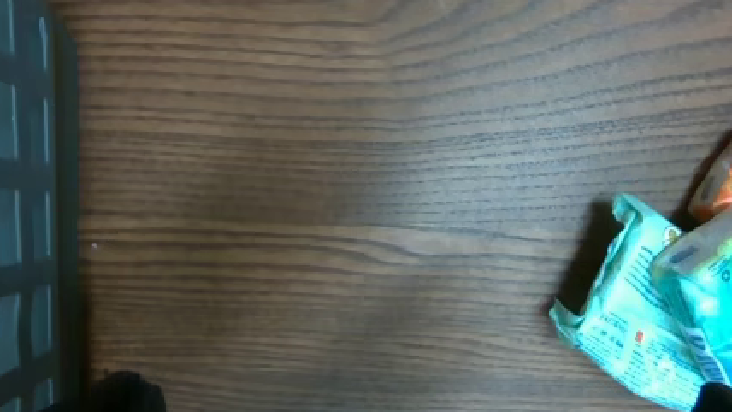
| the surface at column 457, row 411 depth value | 10.5 inches |
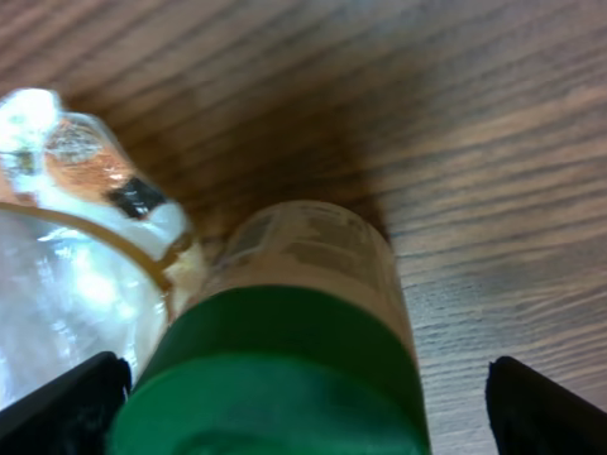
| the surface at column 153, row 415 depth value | 2.8 inches |
